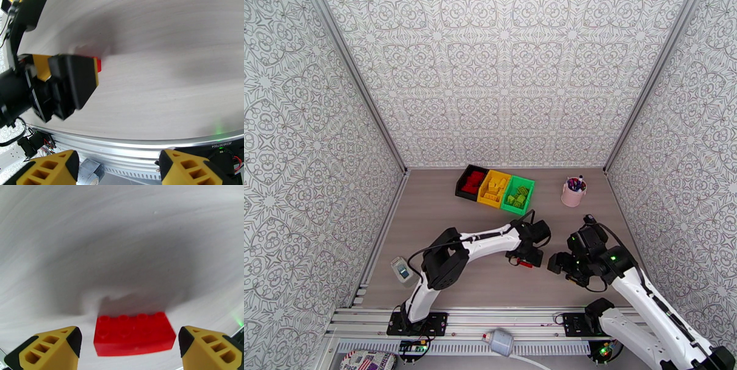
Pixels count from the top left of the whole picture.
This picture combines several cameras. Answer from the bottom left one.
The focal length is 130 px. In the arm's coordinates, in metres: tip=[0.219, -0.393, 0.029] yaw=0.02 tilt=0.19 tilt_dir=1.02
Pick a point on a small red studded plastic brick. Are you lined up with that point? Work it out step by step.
Small red studded plastic brick: at (134, 332)
Where the gripper would land: (129, 337)
Offset right in the image ≈ 0.003 m
Offset up in the image ≈ 0.006 m
Image right, in the arm's axes = (cos(yaw), sin(yaw)) = (cos(0.02), sin(0.02)) = (1.000, 0.020)
Image up, in the arm's axes = (-sin(yaw), cos(yaw)) = (-0.020, 1.000)
Move = offset right · image right + offset up · image up = 0.003 · (1.000, 0.020) + 0.006 · (-0.020, 1.000) = (0.003, 0.006) m
Target = tip + move = (0.219, -0.393) + (0.003, 0.006) = (0.222, -0.387) m
Distance to move = √(0.003² + 0.006²) = 0.007 m
Lined up (within 0.02 m)? 0.007 < 0.02, so yes
